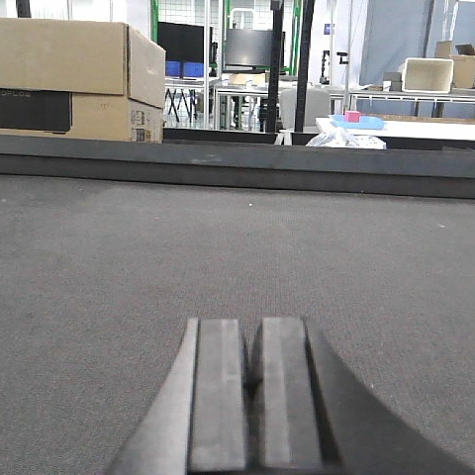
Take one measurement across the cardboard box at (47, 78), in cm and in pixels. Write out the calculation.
True span ≈ 20.8 cm
Endpoints: (45, 134), (50, 20)
Apparent span = √((50 - 45)² + (134 - 20)²) = 114 px
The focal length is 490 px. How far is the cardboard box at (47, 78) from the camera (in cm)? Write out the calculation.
Depth = focal length × true span / apparent span = 490 × 20.8 / 114 = 89.4 cm
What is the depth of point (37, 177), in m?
0.93
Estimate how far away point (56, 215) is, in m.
0.73
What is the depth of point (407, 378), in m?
0.39
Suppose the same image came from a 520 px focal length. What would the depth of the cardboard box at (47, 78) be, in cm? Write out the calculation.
Depth = focal length × true span / apparent span = 520 × 20.8 / 114 = 94.9 cm
